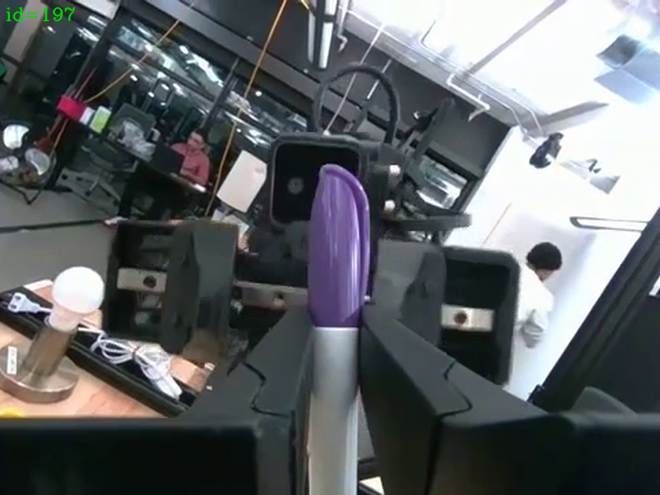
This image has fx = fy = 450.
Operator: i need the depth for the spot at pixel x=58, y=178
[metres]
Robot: 4.33 meters or so.
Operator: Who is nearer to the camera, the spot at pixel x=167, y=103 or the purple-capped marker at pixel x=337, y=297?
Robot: Closer: the purple-capped marker at pixel x=337, y=297
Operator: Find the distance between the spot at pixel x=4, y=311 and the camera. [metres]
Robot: Approximately 0.58 meters.
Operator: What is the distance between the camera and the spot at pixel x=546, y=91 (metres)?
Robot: Roughly 4.07 meters.
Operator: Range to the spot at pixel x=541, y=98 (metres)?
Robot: That's 4.21 meters.
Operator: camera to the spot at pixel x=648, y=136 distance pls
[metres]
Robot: Estimated at 3.78 meters.
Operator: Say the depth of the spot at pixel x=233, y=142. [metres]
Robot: Depth: 4.41 meters.
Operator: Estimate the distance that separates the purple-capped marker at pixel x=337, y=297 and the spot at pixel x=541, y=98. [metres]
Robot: roughly 4.74 meters
